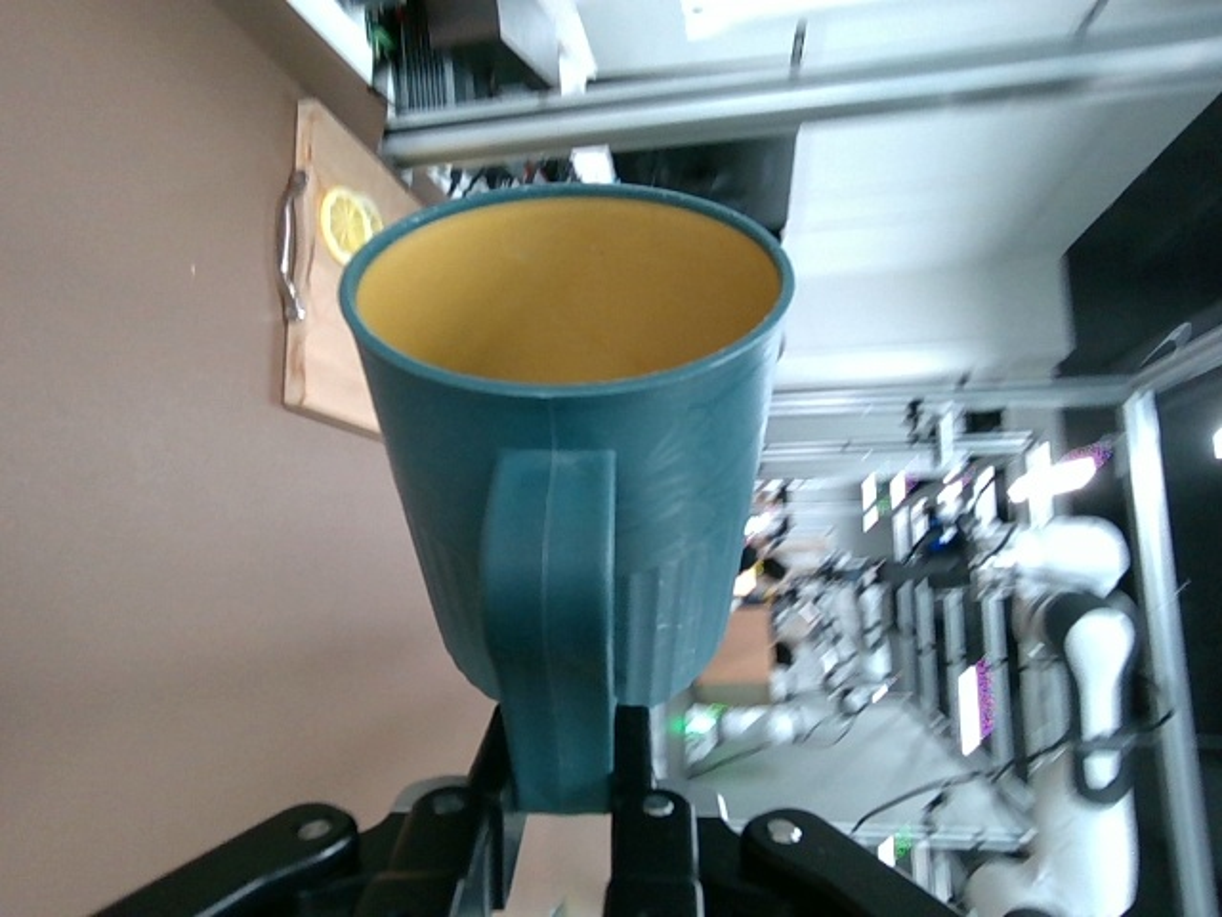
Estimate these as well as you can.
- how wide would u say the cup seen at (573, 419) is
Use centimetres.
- I'd estimate 6.0 cm.
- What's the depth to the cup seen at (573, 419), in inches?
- Estimated at 3.9 in.
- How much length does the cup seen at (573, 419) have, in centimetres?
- It measures roughly 10.5 cm.
